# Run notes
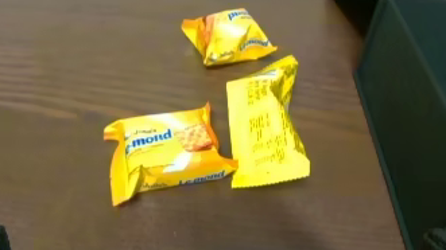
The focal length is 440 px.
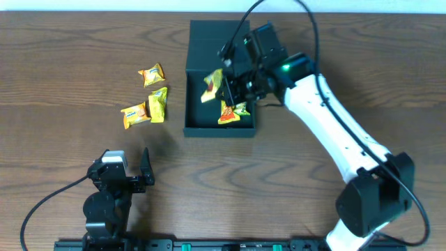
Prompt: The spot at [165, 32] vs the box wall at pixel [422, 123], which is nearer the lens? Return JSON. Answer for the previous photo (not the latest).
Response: {"value": "box wall at pixel [422, 123]"}

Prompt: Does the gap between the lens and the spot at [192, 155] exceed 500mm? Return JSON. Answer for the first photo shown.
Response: {"value": false}

